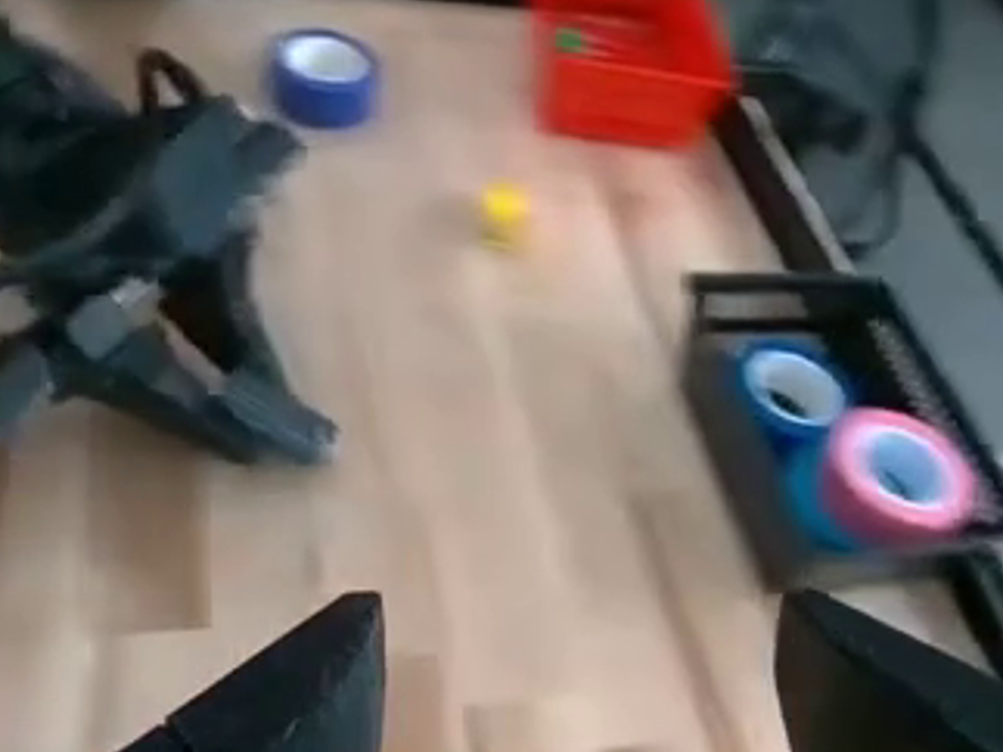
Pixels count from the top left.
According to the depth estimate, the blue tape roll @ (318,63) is 22.2 inches from the camera.
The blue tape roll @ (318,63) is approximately 2.3 inches in width.
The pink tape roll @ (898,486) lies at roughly 17.1 inches from the camera.
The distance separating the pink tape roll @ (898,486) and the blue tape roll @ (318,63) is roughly 15.1 inches.
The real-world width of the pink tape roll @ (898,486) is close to 2.5 inches.
